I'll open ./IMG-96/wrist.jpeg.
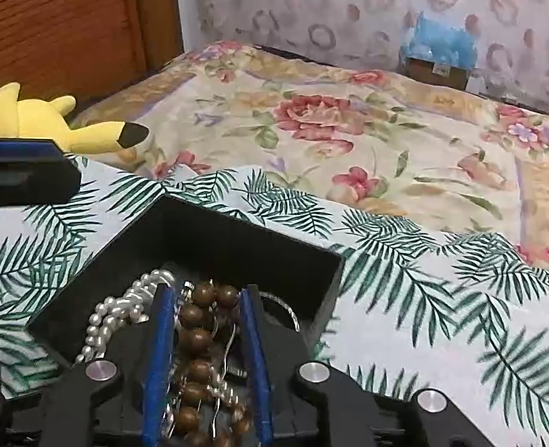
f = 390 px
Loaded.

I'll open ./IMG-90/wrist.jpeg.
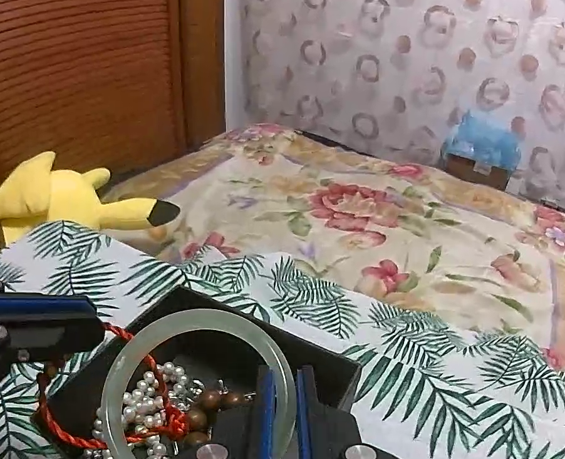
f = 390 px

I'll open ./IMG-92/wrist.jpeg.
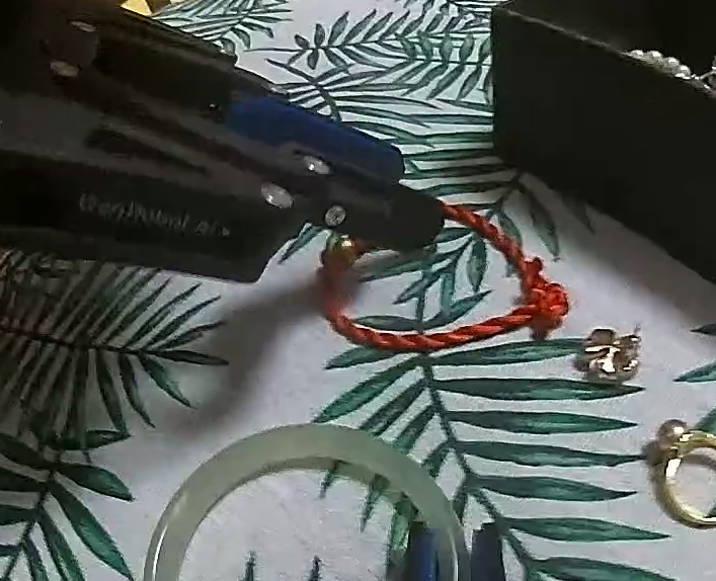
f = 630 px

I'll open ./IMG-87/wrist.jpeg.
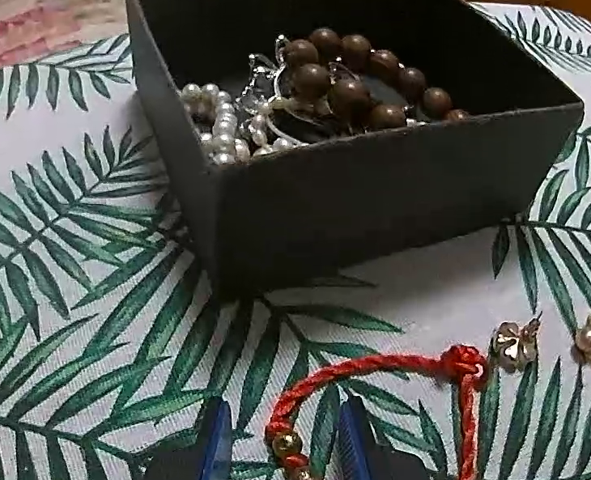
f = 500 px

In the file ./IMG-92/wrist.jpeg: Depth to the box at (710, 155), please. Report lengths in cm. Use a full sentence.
The depth of the box at (710, 155) is 14.0 centimetres.
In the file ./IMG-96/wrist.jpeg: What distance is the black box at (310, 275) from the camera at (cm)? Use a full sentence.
The picture puts the black box at (310, 275) at a depth of 22.2 centimetres.
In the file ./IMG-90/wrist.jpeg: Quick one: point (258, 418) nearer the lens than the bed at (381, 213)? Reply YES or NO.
YES
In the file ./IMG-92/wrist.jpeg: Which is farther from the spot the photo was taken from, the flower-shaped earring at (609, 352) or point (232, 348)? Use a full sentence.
Comparing how far the flower-shaped earring at (609, 352) and point (232, 348) are from the camera, the farther is point (232, 348).
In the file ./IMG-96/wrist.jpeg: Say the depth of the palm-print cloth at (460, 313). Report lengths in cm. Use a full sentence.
The distance from the camera to the palm-print cloth at (460, 313) is 24.4 centimetres.
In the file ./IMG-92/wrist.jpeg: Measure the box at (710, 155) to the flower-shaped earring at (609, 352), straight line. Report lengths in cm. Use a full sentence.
The vector from the box at (710, 155) to the flower-shaped earring at (609, 352) has a length of 5.9 centimetres.
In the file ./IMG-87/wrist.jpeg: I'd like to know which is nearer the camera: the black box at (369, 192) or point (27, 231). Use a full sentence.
Of the black box at (369, 192) and point (27, 231), the lower depth value goes to the black box at (369, 192).
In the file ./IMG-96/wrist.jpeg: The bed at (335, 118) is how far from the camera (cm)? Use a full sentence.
The distance between the camera and the bed at (335, 118) comes out to 103.3 centimetres.
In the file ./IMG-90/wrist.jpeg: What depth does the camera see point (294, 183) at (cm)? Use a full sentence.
From the lens, point (294, 183) is about 117.9 centimetres away.
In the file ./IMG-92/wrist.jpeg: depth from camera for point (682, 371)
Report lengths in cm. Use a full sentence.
The distance between the camera and point (682, 371) comes out to 14.4 centimetres.
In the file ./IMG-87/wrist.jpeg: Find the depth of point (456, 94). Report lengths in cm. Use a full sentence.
Point (456, 94) appears at a camera distance of 20.5 centimetres.
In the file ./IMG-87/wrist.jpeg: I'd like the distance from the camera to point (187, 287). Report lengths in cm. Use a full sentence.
Point (187, 287) lies at roughly 15.3 centimetres from the camera.
